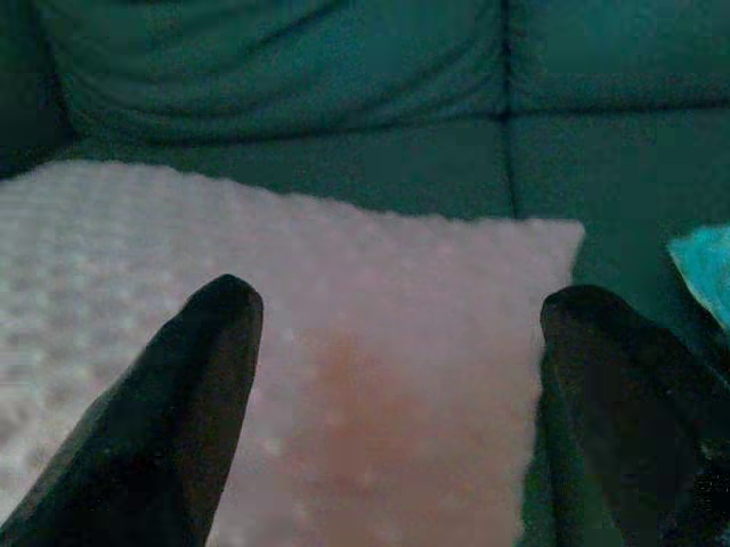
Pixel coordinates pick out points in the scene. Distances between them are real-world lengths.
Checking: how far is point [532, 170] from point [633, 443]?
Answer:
33.4 cm.
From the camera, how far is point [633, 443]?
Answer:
7.2 cm.
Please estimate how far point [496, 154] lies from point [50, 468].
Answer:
38.9 cm.
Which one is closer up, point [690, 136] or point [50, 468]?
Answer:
Point [50, 468].
